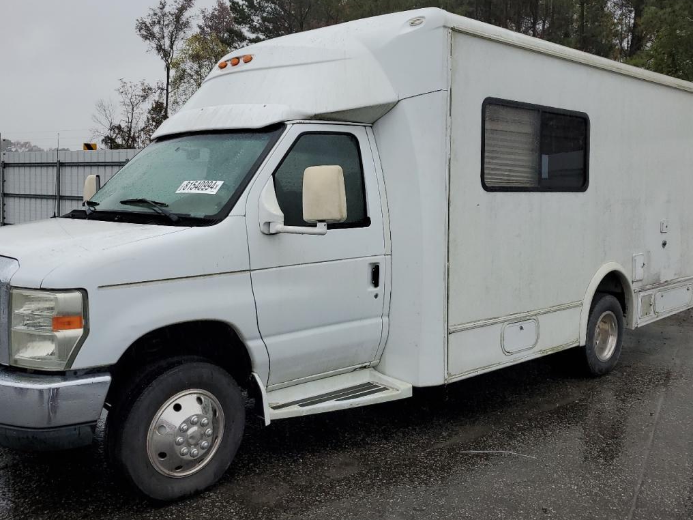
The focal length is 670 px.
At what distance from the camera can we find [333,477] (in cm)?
434

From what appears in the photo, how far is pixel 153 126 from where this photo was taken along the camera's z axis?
30699 millimetres

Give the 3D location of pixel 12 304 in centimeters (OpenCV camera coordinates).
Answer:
(-171, 23, 335)

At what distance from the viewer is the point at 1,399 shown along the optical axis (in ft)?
10.9

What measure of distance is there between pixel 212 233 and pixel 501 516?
7.60 ft

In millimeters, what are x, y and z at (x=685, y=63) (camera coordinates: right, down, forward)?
(8168, -4751, 16428)

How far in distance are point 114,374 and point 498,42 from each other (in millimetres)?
3605

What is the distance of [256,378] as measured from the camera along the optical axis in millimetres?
4156

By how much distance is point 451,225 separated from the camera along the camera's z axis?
15.6ft

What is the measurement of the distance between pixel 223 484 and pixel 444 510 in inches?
53.1

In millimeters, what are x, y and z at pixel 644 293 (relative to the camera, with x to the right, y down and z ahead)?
(3018, 333, 6953)

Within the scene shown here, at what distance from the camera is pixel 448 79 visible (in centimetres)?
466

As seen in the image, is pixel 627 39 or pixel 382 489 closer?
pixel 382 489

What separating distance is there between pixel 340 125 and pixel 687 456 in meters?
3.36

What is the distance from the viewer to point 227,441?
4.05m

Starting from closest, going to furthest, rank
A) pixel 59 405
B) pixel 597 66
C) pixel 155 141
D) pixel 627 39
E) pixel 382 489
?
1. pixel 59 405
2. pixel 382 489
3. pixel 155 141
4. pixel 597 66
5. pixel 627 39

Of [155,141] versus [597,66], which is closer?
[155,141]

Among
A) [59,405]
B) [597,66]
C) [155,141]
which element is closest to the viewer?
[59,405]

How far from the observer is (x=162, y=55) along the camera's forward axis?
108 feet

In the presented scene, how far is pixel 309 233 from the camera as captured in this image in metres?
4.12

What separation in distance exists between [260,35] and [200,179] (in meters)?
28.6

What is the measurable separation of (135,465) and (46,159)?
683 inches

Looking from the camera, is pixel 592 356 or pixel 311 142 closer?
pixel 311 142
